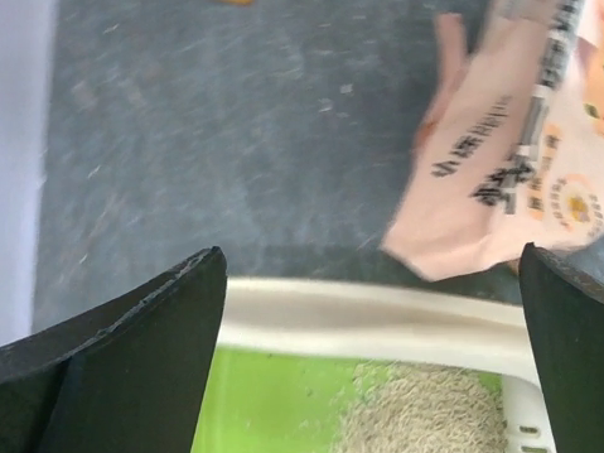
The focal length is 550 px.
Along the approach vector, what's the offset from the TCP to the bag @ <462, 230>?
Approximately 74 millimetres
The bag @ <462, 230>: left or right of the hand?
Right
